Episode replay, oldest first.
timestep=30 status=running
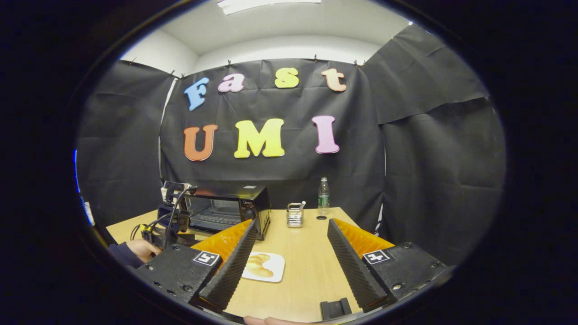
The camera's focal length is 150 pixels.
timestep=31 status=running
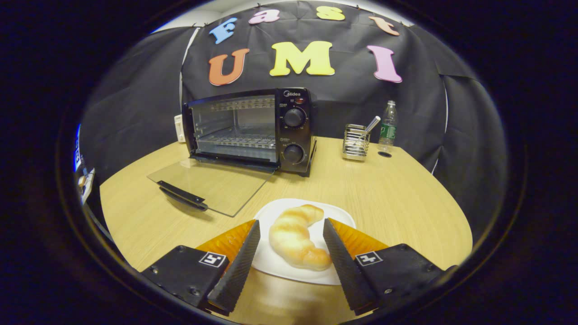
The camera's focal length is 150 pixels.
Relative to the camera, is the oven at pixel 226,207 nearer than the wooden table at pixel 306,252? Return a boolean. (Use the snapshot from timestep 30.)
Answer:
False
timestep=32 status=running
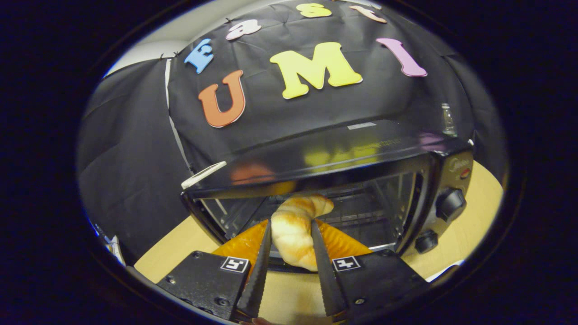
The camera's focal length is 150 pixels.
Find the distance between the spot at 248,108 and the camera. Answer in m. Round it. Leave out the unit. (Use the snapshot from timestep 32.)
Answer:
0.60
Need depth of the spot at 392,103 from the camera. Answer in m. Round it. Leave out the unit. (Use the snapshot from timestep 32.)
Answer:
0.44
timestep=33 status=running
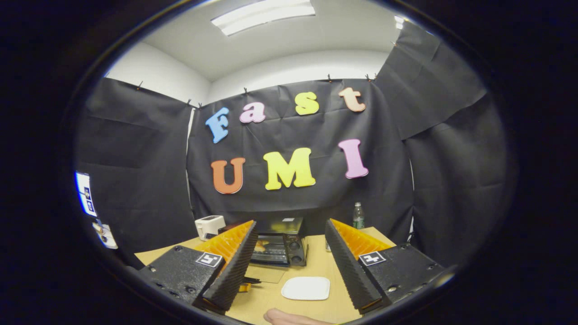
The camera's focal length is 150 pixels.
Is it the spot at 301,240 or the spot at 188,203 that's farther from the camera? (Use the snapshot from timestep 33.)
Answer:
spot at 188,203
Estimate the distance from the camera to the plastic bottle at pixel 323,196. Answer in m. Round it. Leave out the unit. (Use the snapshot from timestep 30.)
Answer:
0.72
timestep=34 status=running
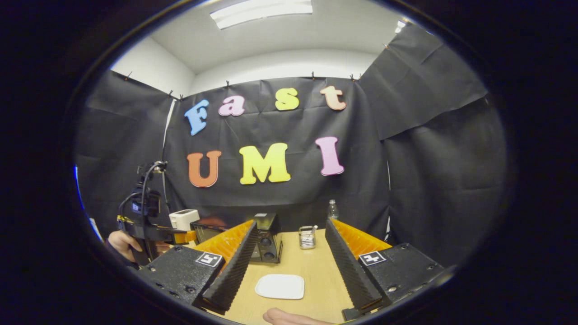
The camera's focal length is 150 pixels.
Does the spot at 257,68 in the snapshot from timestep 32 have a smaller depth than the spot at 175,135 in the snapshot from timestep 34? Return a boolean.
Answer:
True
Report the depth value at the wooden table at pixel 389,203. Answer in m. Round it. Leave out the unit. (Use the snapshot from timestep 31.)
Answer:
0.22
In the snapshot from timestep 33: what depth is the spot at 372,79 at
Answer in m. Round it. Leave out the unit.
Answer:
1.07
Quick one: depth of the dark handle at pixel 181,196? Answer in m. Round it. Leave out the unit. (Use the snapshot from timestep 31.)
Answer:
0.18
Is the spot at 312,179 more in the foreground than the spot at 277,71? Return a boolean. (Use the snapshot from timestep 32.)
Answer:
True
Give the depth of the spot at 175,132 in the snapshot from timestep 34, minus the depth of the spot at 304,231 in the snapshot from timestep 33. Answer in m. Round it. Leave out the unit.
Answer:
0.47
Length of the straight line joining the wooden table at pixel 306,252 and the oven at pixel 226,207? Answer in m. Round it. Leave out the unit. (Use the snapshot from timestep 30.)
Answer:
0.44
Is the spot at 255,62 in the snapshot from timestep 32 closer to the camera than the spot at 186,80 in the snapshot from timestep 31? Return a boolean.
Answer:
True
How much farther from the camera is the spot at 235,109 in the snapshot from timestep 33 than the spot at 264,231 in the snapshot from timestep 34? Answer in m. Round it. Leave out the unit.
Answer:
0.85
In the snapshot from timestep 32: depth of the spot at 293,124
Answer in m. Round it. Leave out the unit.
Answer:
0.58
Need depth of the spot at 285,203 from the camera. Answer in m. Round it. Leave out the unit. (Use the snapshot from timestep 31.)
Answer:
0.22
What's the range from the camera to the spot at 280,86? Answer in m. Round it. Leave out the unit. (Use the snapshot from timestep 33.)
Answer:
1.23
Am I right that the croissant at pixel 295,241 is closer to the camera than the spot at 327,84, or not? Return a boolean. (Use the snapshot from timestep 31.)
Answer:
True
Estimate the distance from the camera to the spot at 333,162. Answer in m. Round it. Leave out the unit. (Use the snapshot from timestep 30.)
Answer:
0.95
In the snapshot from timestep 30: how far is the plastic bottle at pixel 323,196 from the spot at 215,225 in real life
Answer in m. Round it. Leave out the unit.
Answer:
0.54
